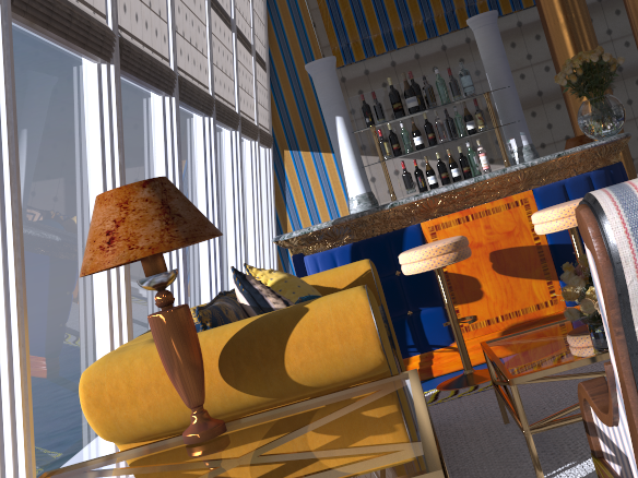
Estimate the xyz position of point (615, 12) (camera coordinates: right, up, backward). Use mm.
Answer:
(3655, 2798, -12149)

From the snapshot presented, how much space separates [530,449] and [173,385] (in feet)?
4.08

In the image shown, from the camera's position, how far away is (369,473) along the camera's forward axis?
3151 mm

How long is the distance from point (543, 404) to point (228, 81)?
18.0 feet

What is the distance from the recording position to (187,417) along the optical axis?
9.99ft

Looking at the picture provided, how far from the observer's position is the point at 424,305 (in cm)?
574

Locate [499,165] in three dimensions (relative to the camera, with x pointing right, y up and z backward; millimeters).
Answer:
(1325, 541, -7183)

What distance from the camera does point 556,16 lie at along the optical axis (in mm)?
10450

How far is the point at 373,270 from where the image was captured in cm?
455

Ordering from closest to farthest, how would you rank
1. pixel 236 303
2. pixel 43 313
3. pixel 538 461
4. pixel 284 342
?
pixel 284 342 → pixel 538 461 → pixel 236 303 → pixel 43 313

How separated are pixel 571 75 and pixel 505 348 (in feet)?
9.30

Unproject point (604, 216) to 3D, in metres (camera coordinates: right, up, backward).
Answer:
(0.49, 0.04, -1.70)

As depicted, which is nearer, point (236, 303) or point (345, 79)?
point (236, 303)

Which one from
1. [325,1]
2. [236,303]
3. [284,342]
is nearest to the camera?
[284,342]

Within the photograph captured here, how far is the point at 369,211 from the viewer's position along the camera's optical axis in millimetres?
5685

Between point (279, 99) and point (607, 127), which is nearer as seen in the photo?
point (607, 127)

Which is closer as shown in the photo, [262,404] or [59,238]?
[262,404]

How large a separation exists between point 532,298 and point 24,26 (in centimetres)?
334

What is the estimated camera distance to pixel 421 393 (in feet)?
8.56

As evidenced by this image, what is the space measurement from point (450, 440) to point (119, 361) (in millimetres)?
1714

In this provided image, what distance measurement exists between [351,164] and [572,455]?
3.77 meters

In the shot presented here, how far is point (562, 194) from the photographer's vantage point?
5.84 meters

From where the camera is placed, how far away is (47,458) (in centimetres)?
2174
